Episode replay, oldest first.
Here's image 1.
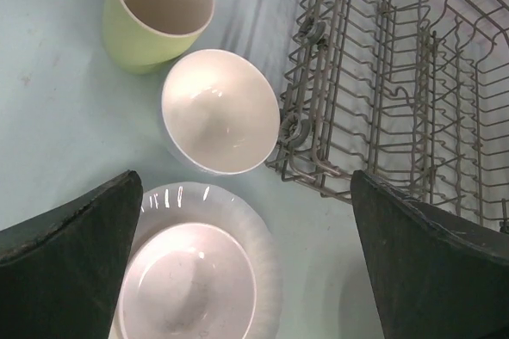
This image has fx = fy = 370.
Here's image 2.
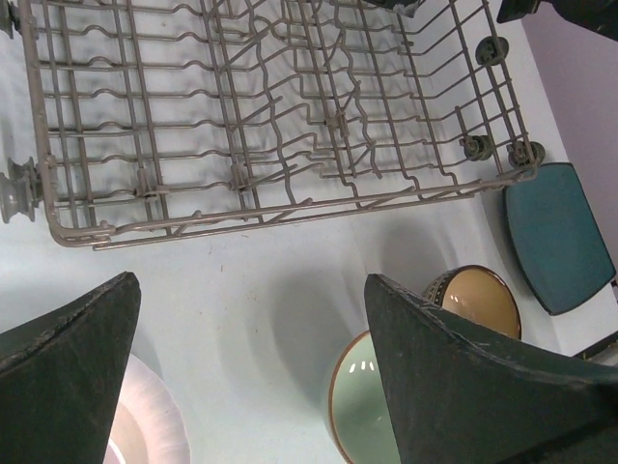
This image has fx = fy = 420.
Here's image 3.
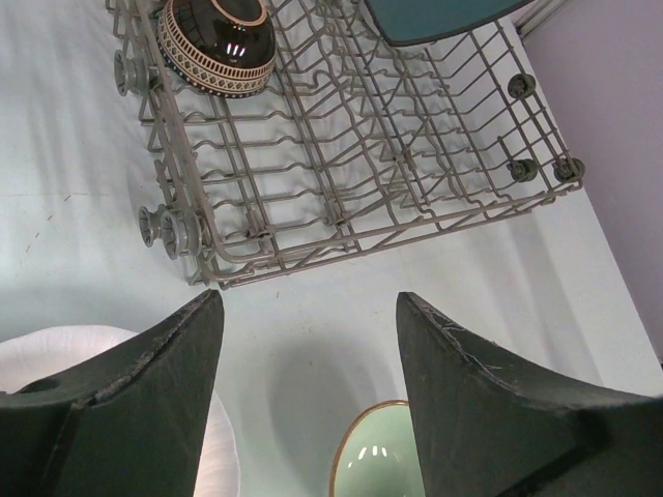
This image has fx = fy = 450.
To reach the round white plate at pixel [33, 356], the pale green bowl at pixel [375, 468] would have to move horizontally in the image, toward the left.
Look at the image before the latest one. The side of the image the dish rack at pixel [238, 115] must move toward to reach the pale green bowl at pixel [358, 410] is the right.
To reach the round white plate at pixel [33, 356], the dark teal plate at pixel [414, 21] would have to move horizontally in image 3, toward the left.
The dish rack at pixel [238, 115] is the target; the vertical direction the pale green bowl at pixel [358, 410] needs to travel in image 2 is up.
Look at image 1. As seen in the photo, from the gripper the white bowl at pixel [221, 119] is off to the left.
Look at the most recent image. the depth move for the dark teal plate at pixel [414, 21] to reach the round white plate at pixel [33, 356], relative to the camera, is closer
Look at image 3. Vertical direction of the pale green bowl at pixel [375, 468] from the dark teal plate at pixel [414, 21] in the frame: down
